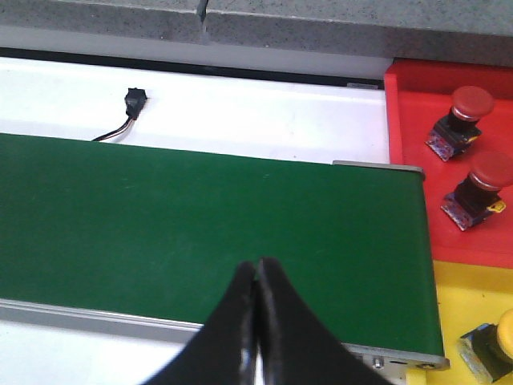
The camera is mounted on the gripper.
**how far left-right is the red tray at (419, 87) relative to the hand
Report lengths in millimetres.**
right by 194

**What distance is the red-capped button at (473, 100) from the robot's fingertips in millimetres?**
347

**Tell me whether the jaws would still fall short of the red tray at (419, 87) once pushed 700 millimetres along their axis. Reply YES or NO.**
NO.

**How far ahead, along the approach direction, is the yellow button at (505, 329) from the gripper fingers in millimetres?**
115

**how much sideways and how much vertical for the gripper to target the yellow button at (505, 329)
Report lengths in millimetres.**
right by 162 / down by 111

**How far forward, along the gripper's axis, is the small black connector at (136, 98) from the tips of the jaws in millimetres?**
377

